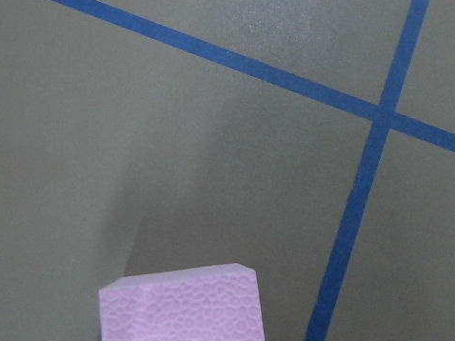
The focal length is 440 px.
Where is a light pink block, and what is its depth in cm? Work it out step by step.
Location: (190, 315)
Edges: (101, 313), (260, 313)
Apparent span = 260 − 101 = 159 px
Physical span ≈ 6.1 cm
Distance from the camera = focal length × physical span / apparent span = 440 × 6.1 / 159 = 16.9 cm
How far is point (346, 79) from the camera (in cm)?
25.6
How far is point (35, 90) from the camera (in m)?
0.252
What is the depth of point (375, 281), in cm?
23.1
